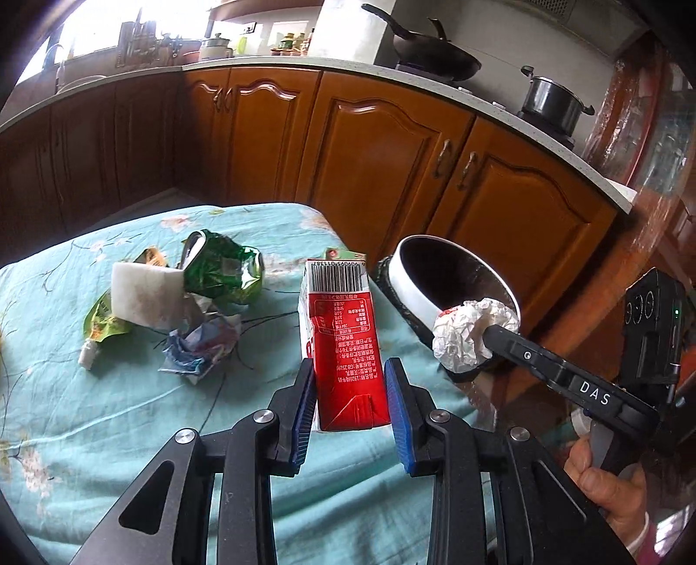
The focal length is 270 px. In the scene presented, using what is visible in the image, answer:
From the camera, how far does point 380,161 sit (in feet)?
2.136

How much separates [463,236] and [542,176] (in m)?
0.255

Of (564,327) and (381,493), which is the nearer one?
(381,493)

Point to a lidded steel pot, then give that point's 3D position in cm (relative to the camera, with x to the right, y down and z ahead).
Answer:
[551,101], at (55.0, -49.0, 45.6)

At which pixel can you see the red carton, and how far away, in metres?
(343, 343), 0.119 metres

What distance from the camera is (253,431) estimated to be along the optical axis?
65mm

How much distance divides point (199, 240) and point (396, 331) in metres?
0.218

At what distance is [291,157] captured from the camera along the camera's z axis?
777 mm

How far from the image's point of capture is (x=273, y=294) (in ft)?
0.960

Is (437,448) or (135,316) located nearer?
(437,448)

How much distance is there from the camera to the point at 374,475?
180 mm

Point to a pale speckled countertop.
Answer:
(433, 86)

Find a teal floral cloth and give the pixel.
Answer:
[109,412]

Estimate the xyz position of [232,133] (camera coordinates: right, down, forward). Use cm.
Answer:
(-43.6, -55.9, 84.9)

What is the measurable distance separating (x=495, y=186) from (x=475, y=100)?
207 mm

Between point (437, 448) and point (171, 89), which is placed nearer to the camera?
point (437, 448)

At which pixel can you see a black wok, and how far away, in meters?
[435, 58], 0.574 meters

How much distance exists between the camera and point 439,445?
65 mm

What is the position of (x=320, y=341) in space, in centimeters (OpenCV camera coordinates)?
(-1.2, 2.6, 11.8)

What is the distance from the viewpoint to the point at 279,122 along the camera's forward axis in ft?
2.425

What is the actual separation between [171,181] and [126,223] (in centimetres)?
105.9

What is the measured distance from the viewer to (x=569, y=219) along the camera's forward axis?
1.534 feet
